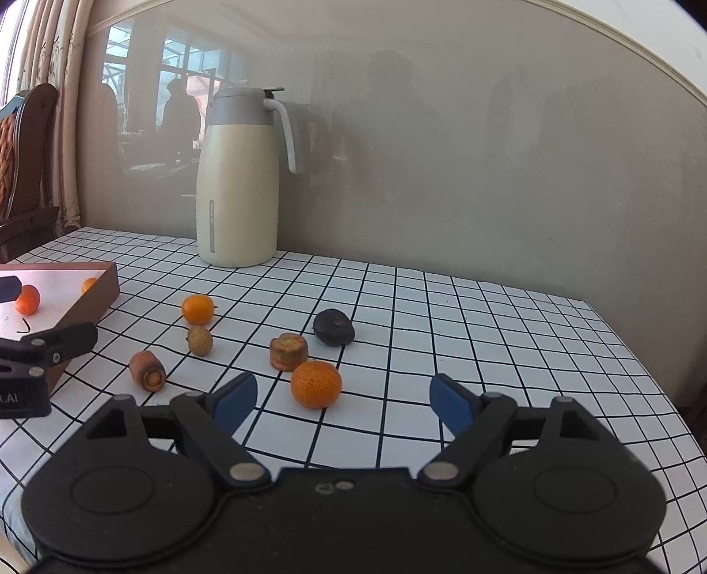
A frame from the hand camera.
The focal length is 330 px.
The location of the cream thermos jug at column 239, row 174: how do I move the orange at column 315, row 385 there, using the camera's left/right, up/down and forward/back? 5.1 inches to the left, then 9.6 inches up, then 7.4 inches forward
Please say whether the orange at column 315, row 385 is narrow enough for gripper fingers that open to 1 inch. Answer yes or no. no
